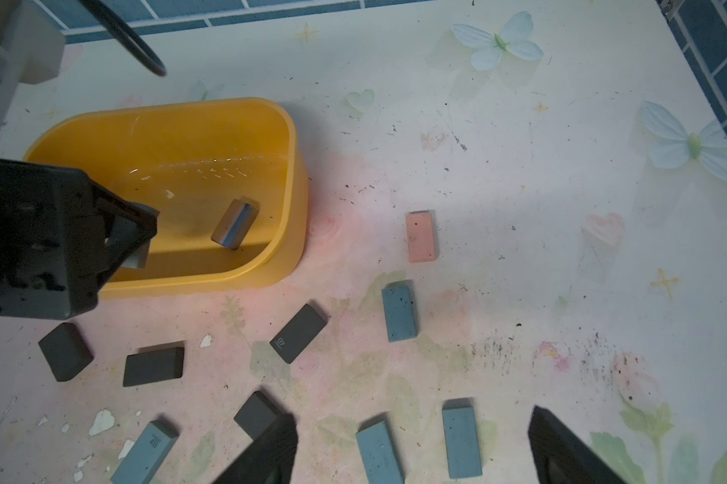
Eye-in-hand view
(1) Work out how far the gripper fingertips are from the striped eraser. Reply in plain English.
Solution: Distance is 25.8 cm.
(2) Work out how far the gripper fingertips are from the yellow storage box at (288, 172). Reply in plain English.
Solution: Distance is 21.0 cm.
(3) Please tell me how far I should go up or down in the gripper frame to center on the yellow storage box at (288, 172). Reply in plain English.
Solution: Move the gripper 4.2 cm up.
